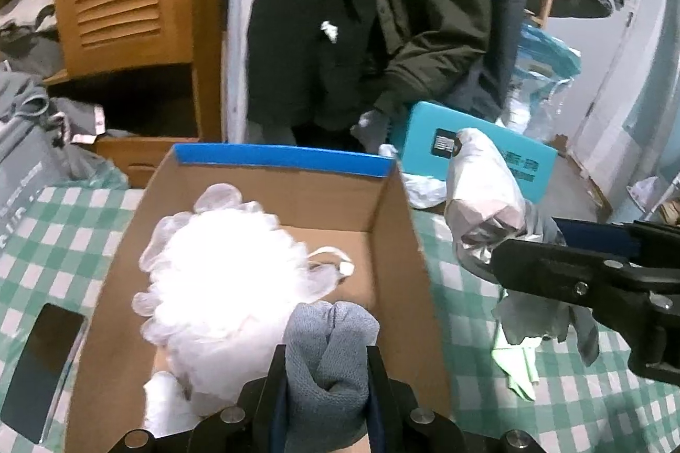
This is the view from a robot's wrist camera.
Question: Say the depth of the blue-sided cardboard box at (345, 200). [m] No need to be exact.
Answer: roughly 0.34 m

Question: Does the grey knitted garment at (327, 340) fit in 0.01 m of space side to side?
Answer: no

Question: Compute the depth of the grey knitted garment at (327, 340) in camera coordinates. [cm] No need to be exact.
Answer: roughly 12 cm

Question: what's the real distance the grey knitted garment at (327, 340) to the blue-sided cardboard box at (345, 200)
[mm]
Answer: roughly 244 mm

